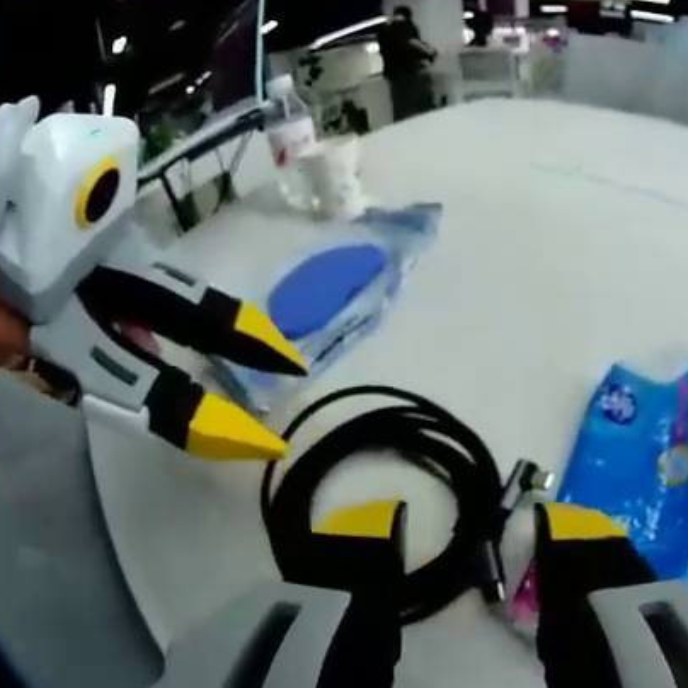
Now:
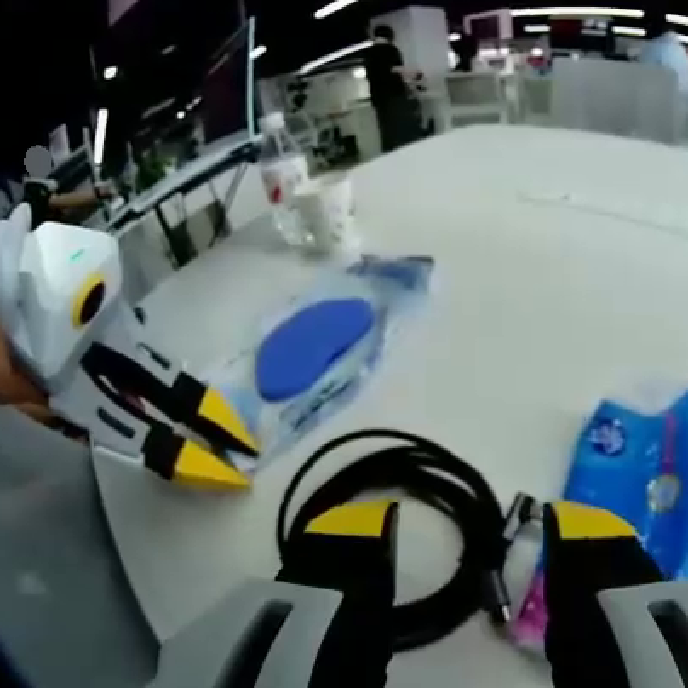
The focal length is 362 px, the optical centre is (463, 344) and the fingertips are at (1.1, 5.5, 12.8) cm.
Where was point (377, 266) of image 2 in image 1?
[385, 216]
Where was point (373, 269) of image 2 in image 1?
[382, 219]
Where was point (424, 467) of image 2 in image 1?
[422, 430]
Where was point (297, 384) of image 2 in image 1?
[313, 322]
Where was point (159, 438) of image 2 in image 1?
[169, 388]
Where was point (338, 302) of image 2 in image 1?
[349, 248]
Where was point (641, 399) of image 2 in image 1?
[654, 365]
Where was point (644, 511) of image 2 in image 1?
[655, 485]
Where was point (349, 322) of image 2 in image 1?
[363, 264]
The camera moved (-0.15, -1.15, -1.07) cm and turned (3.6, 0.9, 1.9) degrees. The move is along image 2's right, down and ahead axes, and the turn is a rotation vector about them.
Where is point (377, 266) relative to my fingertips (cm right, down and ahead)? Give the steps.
Same point in image 1: (385, 216)
Lens distortion: too large to triangulate
Depth ~ 32.8 cm
Right of the camera ~ -8.1 cm
Down from the camera ~ -7.4 cm
From the fingertips = (right, down, depth) - fingertips = (-8.1, -7.4, 32.8) - (1.1, 5.5, 12.8) = (-9.2, -12.9, 20.0) cm
Between the fingers? no
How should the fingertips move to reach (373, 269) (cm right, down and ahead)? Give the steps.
Same point in image 1: (382, 219)
Lens distortion: too large to triangulate
Depth ~ 32.7 cm
Right of the camera ~ -8.4 cm
Down from the camera ~ -7.0 cm
From the fingertips = (right, down, depth) - fingertips = (-8.4, -7.0, 32.7) - (1.1, 5.5, 12.8) = (-9.5, -12.5, 19.9) cm
Between the fingers? no
